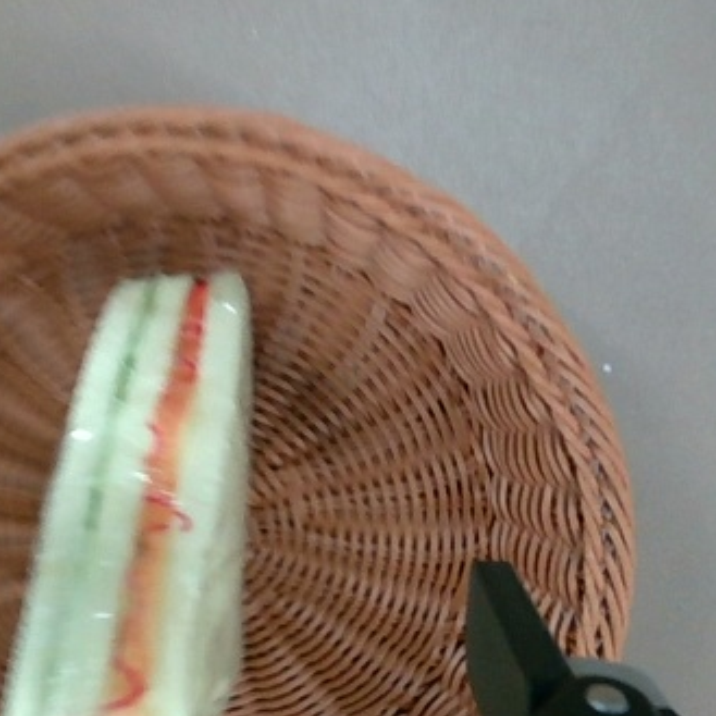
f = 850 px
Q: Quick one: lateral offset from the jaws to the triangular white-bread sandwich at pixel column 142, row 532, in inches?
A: 1 inch left.
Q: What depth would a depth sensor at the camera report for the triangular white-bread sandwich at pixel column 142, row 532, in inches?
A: About 9 inches.
